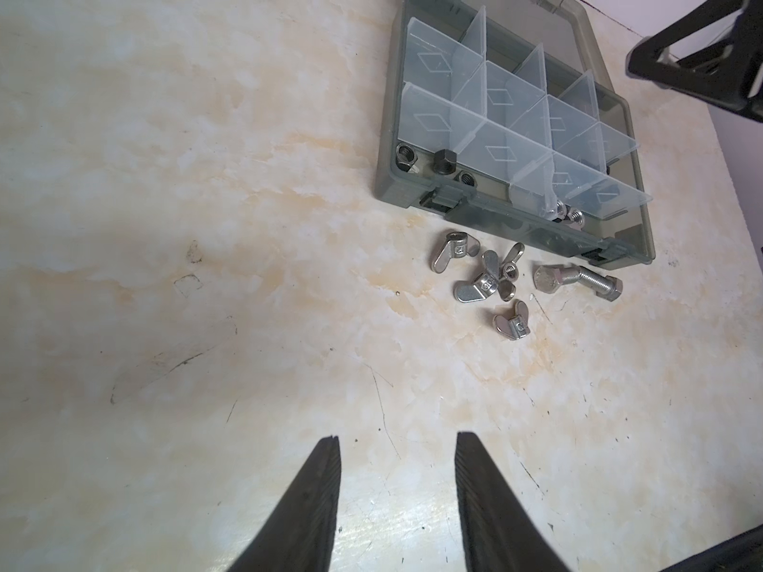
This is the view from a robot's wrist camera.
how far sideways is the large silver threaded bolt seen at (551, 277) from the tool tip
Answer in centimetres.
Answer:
Right: 15.0 centimetres.
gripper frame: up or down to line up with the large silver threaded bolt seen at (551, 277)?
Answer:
Down.
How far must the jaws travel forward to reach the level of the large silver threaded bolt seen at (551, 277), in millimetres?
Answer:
207 millimetres.
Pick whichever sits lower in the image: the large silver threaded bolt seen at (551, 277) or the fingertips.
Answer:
The fingertips.
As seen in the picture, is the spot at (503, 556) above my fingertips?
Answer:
No.
